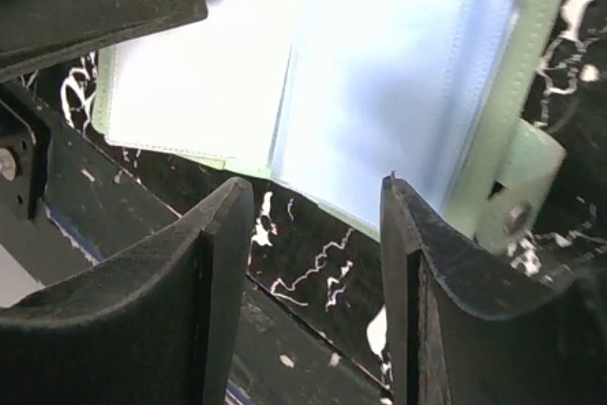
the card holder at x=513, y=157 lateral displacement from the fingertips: 6 cm right
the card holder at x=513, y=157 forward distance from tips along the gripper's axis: 2 cm
